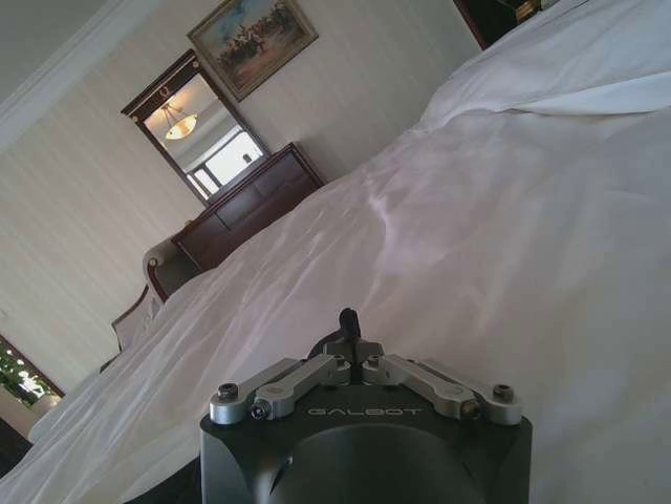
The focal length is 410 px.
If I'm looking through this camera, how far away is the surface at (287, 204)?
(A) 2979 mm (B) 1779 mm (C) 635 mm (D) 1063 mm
(A) 2979 mm
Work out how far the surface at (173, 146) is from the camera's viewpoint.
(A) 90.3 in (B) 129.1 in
(B) 129.1 in
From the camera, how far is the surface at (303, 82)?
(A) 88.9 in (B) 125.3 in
(B) 125.3 in
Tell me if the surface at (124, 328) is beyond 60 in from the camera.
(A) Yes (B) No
(A) Yes
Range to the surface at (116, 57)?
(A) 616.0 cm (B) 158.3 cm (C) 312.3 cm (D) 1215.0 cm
(C) 312.3 cm
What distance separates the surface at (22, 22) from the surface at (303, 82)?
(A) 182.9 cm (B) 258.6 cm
(A) 182.9 cm
